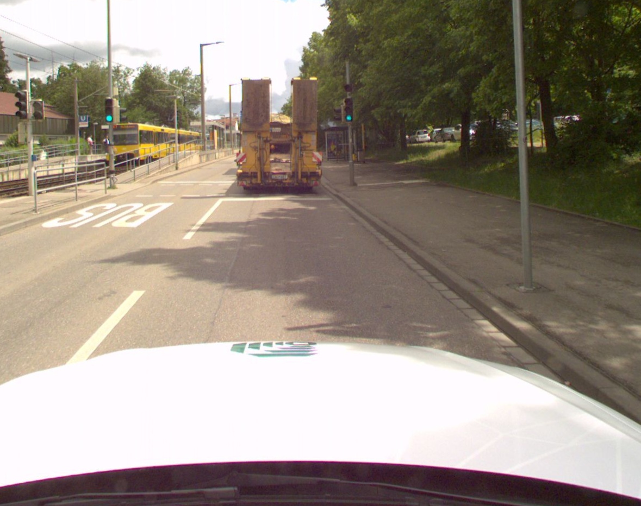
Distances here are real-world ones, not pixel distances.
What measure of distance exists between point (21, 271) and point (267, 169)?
377 inches

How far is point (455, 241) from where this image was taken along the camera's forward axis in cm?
778

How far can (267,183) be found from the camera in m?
15.5

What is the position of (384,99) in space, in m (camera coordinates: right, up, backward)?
(2.48, 5.89, -20.28)

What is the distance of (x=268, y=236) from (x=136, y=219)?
3.49m

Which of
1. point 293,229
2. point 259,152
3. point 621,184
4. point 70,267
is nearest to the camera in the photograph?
point 70,267

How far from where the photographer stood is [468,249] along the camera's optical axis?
7.14 m

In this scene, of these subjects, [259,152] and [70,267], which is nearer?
[70,267]

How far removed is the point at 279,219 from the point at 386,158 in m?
25.2

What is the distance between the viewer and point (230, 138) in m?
69.2

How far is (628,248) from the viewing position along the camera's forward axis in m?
7.06

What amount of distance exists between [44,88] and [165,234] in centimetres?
6899

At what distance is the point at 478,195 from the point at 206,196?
734cm

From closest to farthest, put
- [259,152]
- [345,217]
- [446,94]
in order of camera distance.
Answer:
[345,217], [259,152], [446,94]

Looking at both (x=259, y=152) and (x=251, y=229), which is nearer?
(x=251, y=229)

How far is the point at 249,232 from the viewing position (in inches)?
353

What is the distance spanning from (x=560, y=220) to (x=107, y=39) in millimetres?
14913

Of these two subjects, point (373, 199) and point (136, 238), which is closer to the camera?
point (136, 238)

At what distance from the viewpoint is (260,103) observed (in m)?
14.7

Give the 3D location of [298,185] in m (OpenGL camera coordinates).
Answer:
(-0.68, 1.94, -15.25)

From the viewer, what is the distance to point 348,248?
7918mm

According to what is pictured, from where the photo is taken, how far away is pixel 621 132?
16162 millimetres

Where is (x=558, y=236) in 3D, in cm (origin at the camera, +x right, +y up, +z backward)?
(327, 28, -785)
